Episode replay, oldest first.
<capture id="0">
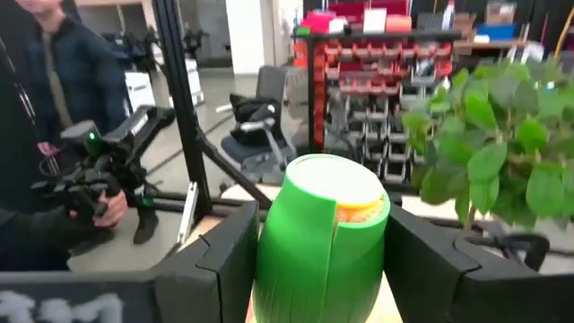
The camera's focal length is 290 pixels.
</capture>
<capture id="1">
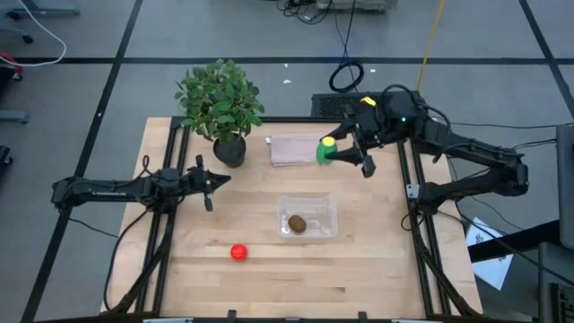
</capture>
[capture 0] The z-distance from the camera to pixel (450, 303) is 0.061m.
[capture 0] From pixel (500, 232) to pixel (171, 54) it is 0.815m.
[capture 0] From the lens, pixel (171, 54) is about 0.606m away.
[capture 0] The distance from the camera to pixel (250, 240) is 0.084m.
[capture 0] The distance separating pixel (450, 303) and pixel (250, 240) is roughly 0.052m.
